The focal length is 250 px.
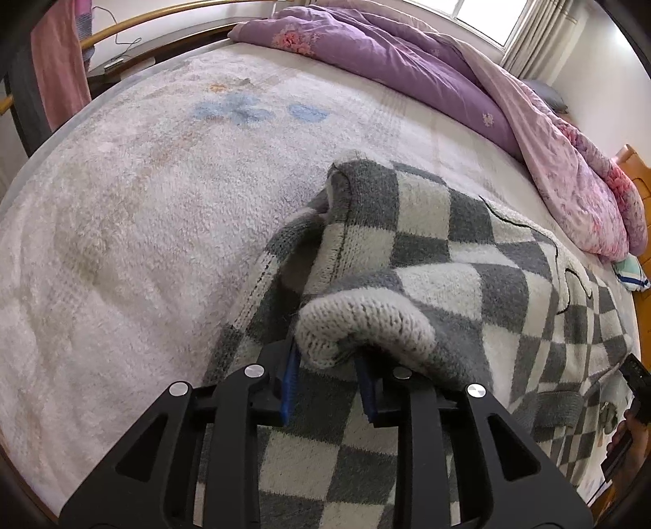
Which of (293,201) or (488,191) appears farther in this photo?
(488,191)

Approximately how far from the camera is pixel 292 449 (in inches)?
5.13

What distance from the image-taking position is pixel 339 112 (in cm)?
33.5

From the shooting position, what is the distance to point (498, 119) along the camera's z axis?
0.426m

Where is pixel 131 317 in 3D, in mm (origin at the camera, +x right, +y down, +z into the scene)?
(-145, 43, 144)

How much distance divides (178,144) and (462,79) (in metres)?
0.668

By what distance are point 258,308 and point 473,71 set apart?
31.34 inches

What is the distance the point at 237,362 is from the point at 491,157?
22.92 inches

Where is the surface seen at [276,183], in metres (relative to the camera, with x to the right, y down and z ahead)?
(-0.046, -0.076, 0.234)

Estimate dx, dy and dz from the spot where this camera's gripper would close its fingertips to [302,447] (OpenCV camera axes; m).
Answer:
(-0.014, 0.089, 0.001)

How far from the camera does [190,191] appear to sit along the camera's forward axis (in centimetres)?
20.5

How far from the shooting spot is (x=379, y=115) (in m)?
0.366

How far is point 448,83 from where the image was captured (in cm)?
41.8

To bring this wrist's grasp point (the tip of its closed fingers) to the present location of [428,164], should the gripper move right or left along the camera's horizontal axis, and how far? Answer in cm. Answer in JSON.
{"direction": "right", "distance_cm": 15.2}

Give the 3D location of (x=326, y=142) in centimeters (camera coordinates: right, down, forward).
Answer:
(0.3, -14.8, 28.7)

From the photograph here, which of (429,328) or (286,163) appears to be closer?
(429,328)

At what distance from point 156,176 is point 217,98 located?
0.179 metres

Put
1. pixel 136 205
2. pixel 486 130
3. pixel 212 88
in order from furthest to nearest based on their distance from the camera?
1. pixel 486 130
2. pixel 212 88
3. pixel 136 205

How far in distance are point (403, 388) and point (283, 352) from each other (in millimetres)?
45

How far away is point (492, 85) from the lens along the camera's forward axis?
0.420 m

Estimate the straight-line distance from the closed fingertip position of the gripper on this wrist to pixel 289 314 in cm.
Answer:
3.9

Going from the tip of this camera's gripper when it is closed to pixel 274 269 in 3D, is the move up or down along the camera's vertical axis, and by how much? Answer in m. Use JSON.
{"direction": "up", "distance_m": 0.029}

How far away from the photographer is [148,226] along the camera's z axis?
17.9 centimetres

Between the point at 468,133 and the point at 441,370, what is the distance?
0.575m

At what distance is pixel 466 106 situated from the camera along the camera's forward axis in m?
0.426

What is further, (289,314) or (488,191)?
(488,191)

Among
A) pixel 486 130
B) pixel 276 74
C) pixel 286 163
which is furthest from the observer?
pixel 486 130
